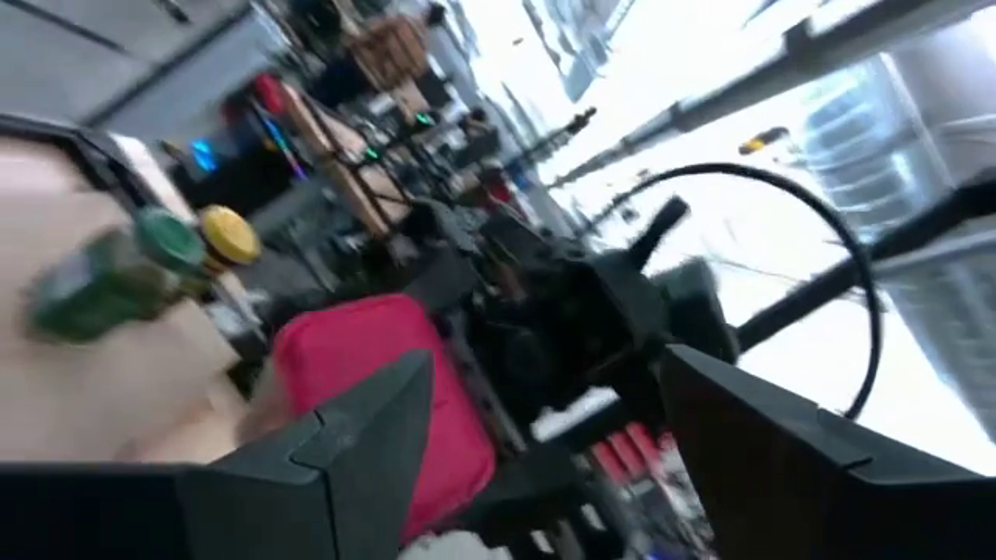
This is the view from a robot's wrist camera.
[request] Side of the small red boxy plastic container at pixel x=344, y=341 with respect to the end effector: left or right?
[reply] left
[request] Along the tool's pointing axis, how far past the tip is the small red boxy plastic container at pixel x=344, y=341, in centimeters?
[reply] 3.9 cm
